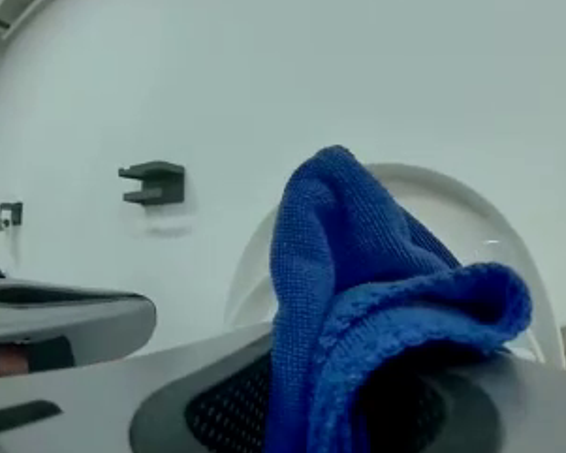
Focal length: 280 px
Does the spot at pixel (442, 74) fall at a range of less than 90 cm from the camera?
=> yes
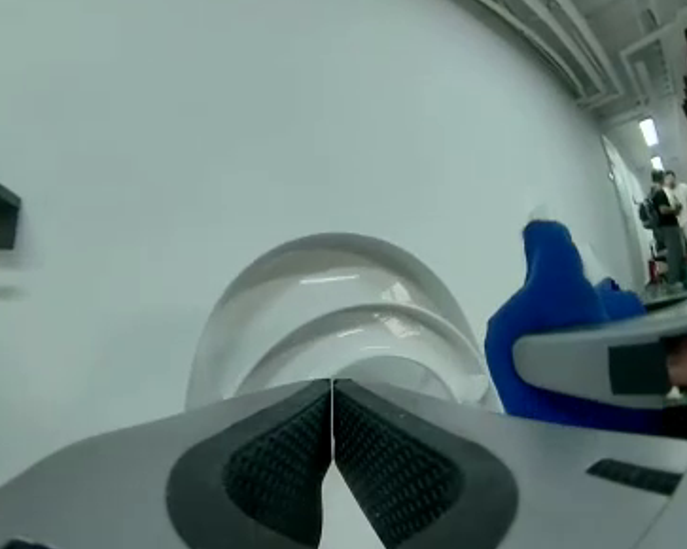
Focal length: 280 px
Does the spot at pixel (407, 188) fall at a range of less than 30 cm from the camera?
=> no
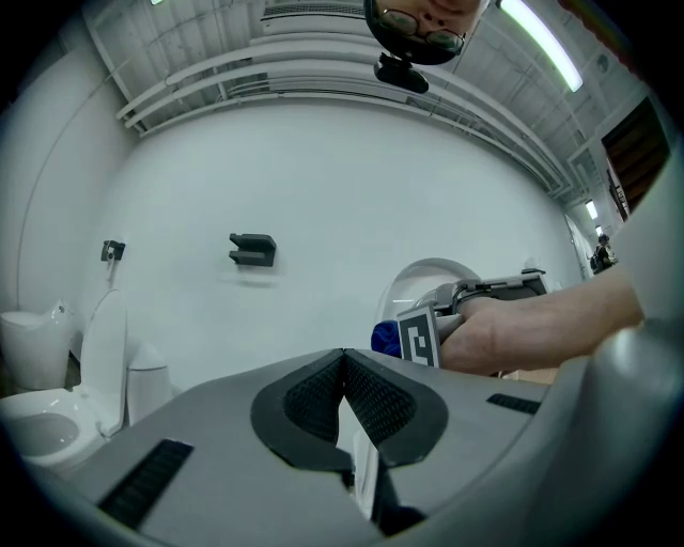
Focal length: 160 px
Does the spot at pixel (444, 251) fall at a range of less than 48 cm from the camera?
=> no
